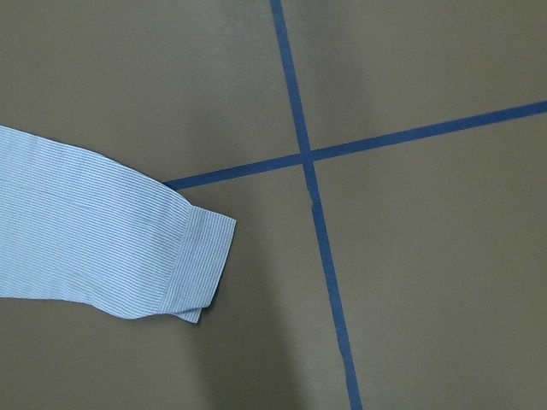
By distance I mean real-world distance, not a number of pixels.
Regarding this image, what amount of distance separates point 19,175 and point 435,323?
41.8 cm

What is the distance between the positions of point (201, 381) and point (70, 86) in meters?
0.310

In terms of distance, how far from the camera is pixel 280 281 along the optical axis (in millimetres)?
365

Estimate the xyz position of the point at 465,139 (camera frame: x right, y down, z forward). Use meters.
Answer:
(0.169, -0.057, 0.350)

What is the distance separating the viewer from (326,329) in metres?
0.360

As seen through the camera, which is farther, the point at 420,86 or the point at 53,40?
the point at 53,40

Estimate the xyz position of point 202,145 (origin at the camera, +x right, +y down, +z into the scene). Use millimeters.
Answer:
(-67, -55, 372)

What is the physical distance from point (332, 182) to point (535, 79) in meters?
0.198

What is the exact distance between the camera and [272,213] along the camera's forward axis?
1.200ft

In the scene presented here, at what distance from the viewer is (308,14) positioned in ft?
1.192

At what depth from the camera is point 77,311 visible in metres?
0.382

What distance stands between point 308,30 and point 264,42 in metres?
0.041

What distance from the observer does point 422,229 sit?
354 mm

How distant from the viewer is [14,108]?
39.0 centimetres

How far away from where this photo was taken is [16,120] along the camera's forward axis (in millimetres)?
389

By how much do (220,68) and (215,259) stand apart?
0.586 ft

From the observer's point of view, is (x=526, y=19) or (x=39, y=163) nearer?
(x=526, y=19)

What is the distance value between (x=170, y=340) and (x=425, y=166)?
0.286 metres

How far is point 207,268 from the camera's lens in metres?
0.368

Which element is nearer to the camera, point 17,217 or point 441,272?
point 441,272

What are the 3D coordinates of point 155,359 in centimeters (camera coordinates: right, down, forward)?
(-11.3, 14.8, 37.5)
